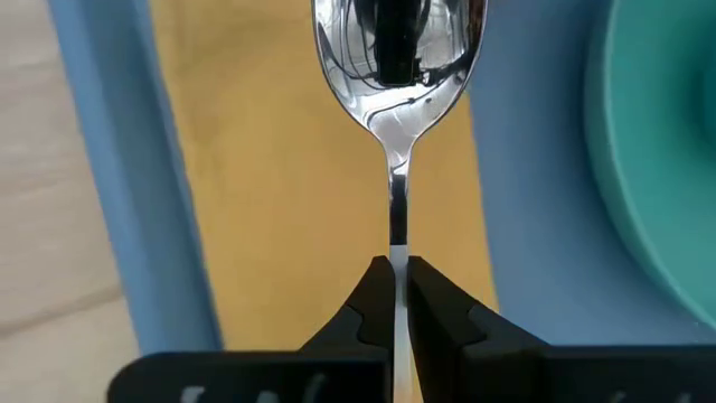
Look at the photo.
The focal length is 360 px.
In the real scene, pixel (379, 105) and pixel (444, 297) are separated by 0.05 m, point to point.
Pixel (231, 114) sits 0.15 m from the camera.
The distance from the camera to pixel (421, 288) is 0.08 m.
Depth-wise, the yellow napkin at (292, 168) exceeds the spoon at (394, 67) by 0.06 m.
